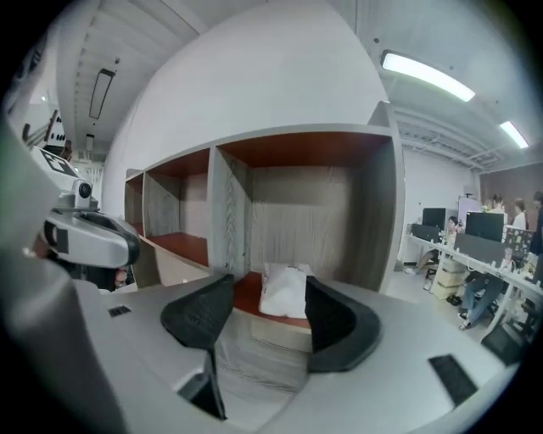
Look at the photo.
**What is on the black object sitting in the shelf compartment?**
The object in the shelf compartment is white, not black, and nothing can be seen on top of it.

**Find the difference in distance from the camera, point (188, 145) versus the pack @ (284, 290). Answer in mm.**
198 millimetres

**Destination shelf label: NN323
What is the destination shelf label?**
NN323

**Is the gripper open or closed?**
It is open.

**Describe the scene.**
A gripper with dark fingers faces a wooden shelf unit with open compartments and reddish-brown surfaces. A white package-like object sits in one compartment. To the right is an office area with desks, monitors and several people under bright ceiling lights.

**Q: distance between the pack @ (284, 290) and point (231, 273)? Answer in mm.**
123 millimetres

